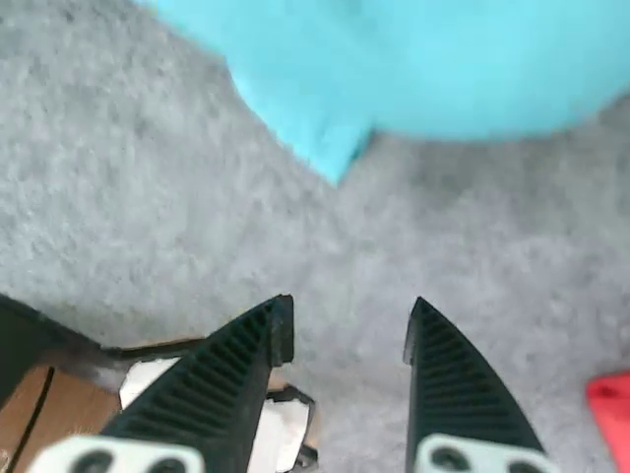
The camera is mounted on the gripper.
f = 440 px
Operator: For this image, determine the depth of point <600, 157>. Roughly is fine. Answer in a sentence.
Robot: Point <600, 157> lies at roughly 145 millimetres from the camera.
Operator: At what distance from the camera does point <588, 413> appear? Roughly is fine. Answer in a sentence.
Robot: Point <588, 413> has a depth from the camera of 228 millimetres.
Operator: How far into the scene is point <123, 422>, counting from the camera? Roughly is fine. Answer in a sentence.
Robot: Measured from the camera, point <123, 422> is 81 millimetres away.
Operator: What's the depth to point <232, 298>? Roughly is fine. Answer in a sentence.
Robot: Along the camera's viewing axis, point <232, 298> is 203 millimetres out.
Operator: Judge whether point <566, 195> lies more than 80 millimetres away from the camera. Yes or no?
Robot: yes
